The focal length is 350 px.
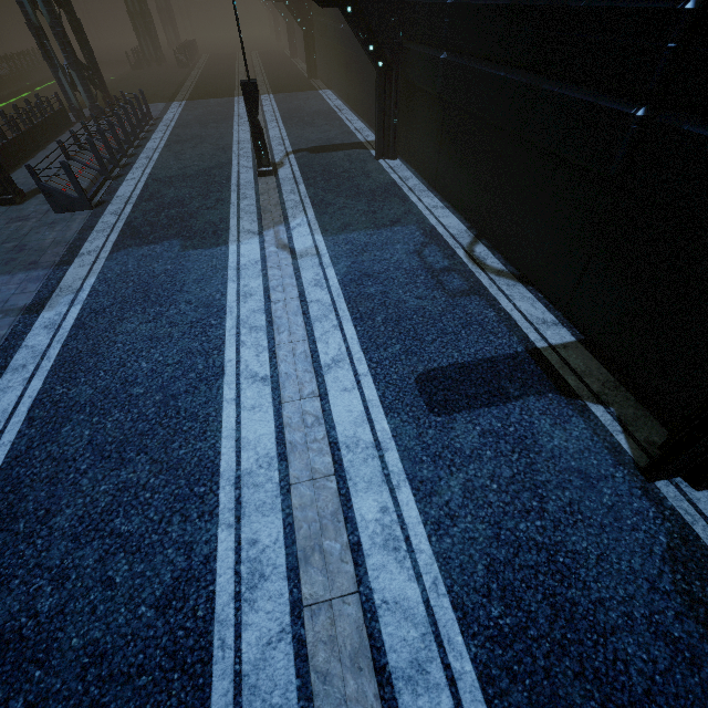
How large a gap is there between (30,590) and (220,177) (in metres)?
11.6

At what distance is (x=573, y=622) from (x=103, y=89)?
89.3ft

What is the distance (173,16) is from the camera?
4162 cm

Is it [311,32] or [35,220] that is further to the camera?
[311,32]

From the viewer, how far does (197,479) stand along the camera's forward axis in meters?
4.38

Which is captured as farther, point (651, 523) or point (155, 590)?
point (651, 523)

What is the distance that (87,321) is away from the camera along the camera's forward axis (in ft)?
21.7

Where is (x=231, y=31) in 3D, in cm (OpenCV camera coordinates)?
(-2028, -5349, 5872)

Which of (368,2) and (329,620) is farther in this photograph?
(368,2)

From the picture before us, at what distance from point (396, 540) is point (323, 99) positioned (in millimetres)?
23170

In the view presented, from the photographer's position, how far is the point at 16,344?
623 centimetres

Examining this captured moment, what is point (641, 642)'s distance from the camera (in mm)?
3178

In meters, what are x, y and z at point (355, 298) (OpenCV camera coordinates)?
(0.03, -1.09, 6.88)

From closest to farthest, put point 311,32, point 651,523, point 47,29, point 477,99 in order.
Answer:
1. point 651,523
2. point 477,99
3. point 311,32
4. point 47,29

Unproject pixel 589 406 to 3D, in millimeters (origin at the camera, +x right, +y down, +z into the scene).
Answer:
(3294, 736, 4961)

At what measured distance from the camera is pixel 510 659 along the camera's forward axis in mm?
3121

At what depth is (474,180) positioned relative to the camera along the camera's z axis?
832cm

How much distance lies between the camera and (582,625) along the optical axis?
327 centimetres

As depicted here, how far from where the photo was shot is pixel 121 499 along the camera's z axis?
4.23 metres

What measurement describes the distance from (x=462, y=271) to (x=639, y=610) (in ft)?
19.1

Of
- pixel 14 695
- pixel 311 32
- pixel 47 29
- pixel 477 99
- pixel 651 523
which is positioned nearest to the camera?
pixel 14 695

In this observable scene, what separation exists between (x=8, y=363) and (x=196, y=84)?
27141 millimetres

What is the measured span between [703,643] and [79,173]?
1615cm
